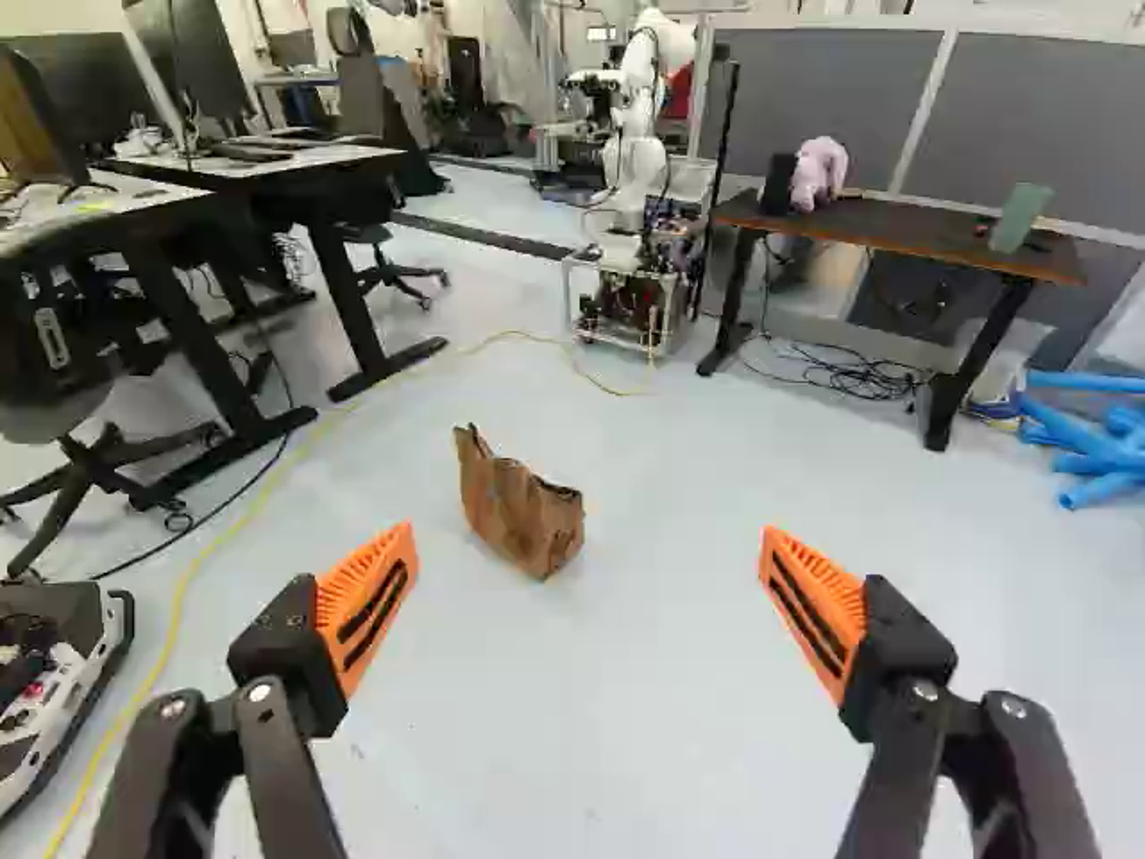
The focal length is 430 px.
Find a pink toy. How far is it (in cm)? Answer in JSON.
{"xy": [818, 172], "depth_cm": 149.2}
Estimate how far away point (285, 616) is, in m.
0.122
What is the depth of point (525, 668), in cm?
94.8
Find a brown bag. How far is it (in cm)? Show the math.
Location: (521, 505)
Edge pixels: (458, 473), (579, 550)
Size in the image = √((579 - 458)² + (550 - 473)²) = 143 px
Actual size ≈ 36.8 cm
Depth = focal length · actual size / size in the image = 430 · 36.8 / 143 = 110.7 cm
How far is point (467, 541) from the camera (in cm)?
120.0
